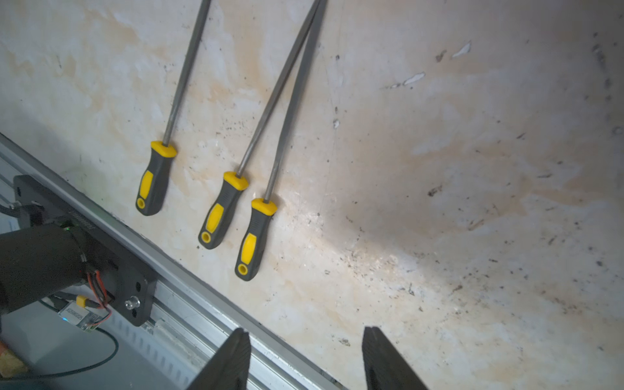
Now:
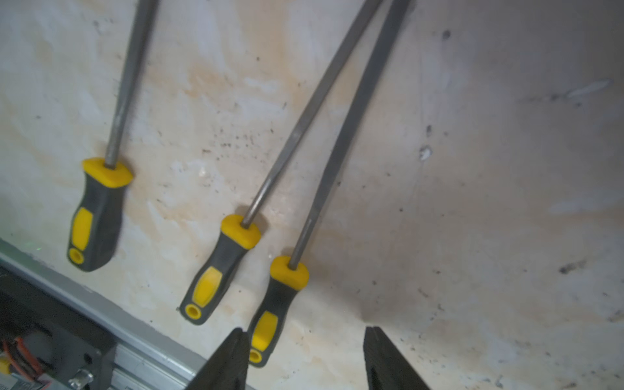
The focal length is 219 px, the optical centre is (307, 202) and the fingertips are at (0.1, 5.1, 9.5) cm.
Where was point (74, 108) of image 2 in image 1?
[148, 113]
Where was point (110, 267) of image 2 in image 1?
[158, 217]
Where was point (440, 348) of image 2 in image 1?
[367, 264]
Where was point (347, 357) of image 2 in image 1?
[307, 277]
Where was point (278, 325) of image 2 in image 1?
[257, 243]
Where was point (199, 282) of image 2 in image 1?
[210, 215]
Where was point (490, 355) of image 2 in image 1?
[400, 266]
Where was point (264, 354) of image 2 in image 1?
[249, 267]
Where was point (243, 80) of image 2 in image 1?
[238, 90]
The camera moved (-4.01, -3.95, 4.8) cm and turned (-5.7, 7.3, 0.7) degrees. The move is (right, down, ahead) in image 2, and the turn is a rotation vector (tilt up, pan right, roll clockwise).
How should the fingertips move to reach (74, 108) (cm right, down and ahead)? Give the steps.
Match in image 1: (148, 113)
Lens distortion: small, but non-square pixels can throw off triangulation
Depth by eye ~ 10.1 cm
Right of the camera ~ -10.8 cm
Down from the camera ~ -4.1 cm
From the fingertips = (right, down, depth) - fingertips = (-10.8, -4.1, 10.1) - (0.1, 5.1, 9.5) = (-10.9, -9.2, 0.6) cm
Is that point where the fingertips would close? no
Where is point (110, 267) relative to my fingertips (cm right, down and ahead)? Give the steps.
Match in image 1: (158, 217)
Lens distortion: small
Without the rotation = (158, 217) rotated by (5.7, -7.3, -0.7) degrees = (114, 198)
Shift in y = 198 - 267 = -69 px
Pixels from centre = 198 - 202 = -4 px
Depth = (focal length * move down - pixels from centre * move ahead) / shift = (219 * (-3.95) - (-4) * 4.8) / (-69) = (-865.05 - (-19.2)) / (-69) = -845.85 / (-69) = 12.3 cm
Right of the camera ~ -11.1 cm
Down from the camera ~ 3.4 cm
From the fingertips = (right, down, depth) - fingertips = (-11.1, 3.4, 12.3) - (0.1, 5.1, 9.5) = (-11.2, -1.7, 2.8) cm
Is that point where the fingertips would close? no
